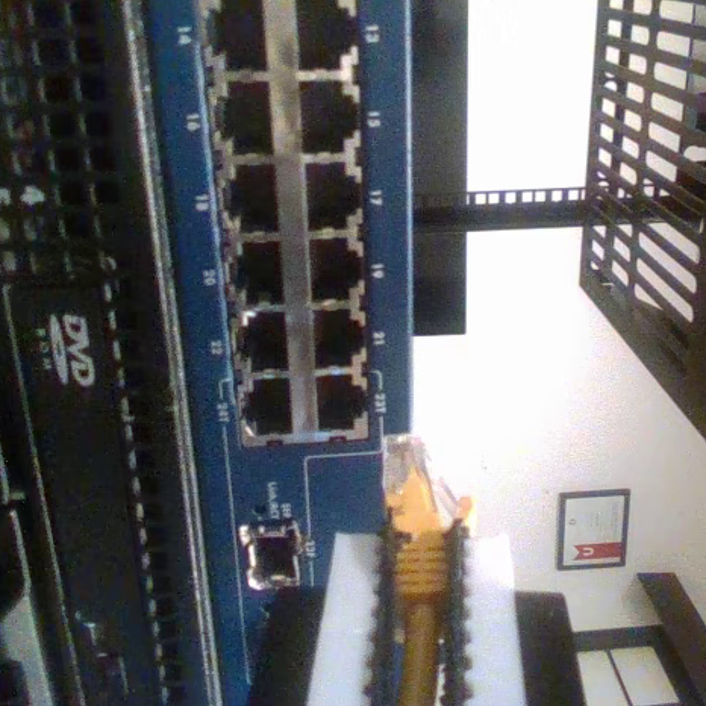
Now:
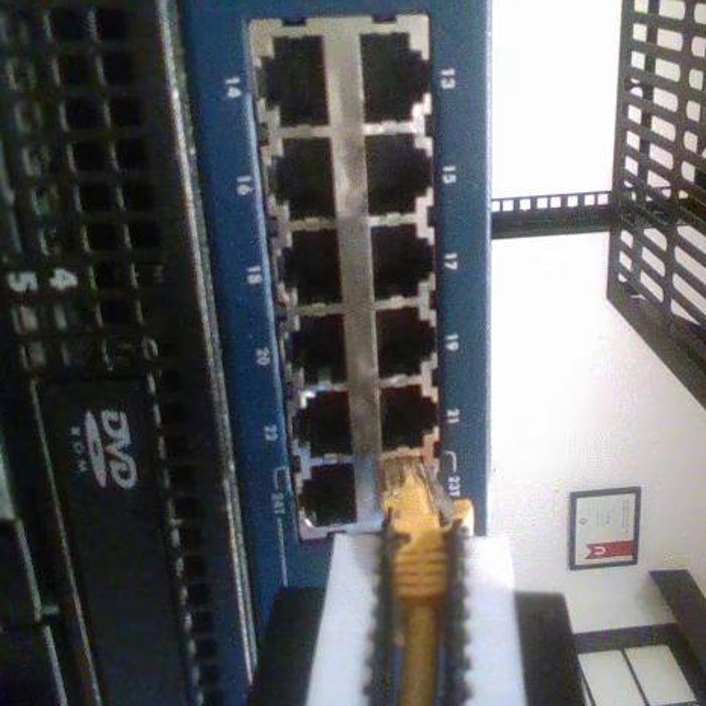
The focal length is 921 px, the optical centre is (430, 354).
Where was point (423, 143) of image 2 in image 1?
[350, 90]
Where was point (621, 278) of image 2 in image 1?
[594, 265]
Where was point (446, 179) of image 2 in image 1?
[371, 123]
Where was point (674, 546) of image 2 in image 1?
[661, 548]
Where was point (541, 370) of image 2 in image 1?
[533, 370]
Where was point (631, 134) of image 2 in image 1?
[604, 126]
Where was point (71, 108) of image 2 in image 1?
[43, 46]
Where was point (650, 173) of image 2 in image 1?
[622, 165]
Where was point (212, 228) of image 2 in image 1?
[165, 159]
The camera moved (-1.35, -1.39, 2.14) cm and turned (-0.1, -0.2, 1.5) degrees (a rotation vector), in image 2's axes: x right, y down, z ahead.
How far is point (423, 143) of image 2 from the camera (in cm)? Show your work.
In image 1: (350, 90)
Lens distortion: small
Corrected for the turn = (350, 90) rotated by (0.1, 0.2, -1.5) degrees = (346, 90)
Shift in x = 346 - 423 = -77 px
Pixels from centre = 346 - 430 = -84 px
Depth = (focal length * move right - pixels from centre * move ahead) / shift = (921 * (-1.35) - (-84) * 2.14) / (-77) = (-1243.35 - (-179.76)) / (-77) = -1063.59 / (-77) = 13.8 cm
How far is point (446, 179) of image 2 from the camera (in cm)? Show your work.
In image 1: (371, 123)
Lens distortion: small
Corrected for the turn = (371, 123) rotated by (0.1, 0.2, -1.5) degrees = (368, 123)
Shift in x = 368 - 446 = -78 px
Pixels from centre = 368 - 430 = -62 px
Depth = (focal length * move right - pixels from centre * move ahead) / shift = (921 * (-1.35) - (-62) * 2.14) / (-78) = (-1243.35 - (-132.68)) / (-78) = -1110.67 / (-78) = 14.2 cm
